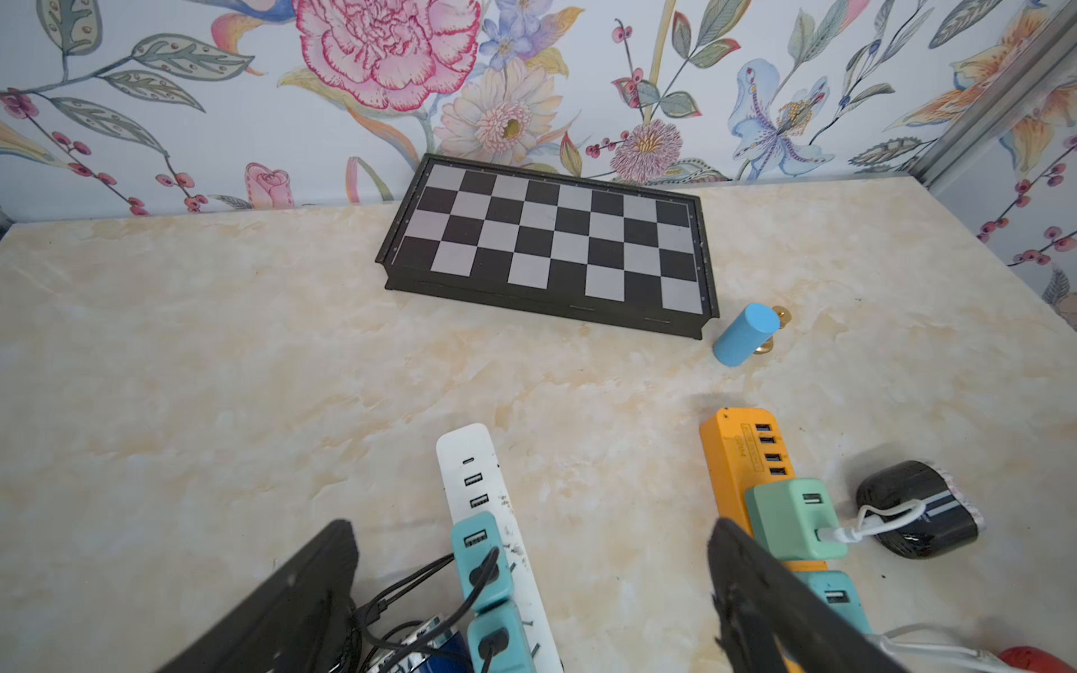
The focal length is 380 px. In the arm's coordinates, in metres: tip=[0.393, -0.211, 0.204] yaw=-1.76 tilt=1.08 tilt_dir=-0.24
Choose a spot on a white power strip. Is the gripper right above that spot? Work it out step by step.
White power strip: pixel (467, 461)
Going straight down, the gripper lands at: (513, 576)
Error right in the image ≈ -0.032 m
Error up in the image ≈ 0.068 m
Image right, in the arm's axes = (cos(yaw), sin(yaw)) = (cos(-1.76), sin(-1.76)) = (-0.188, -0.982)
Image up, in the arm's axes = (-sin(yaw), cos(yaw)) = (0.982, -0.188)
Move = error right × image right + error up × image up = -0.032 × (-0.188, -0.982) + 0.068 × (0.982, -0.188) = (0.073, 0.019) m
New position = tip + move = (0.393, -0.211) + (0.073, 0.019) = (0.466, -0.192) m
Length of the move = √(0.073² + 0.019²) = 0.075 m
Lined up (within 0.02 m)? 0.075 ≥ 0.02, so no
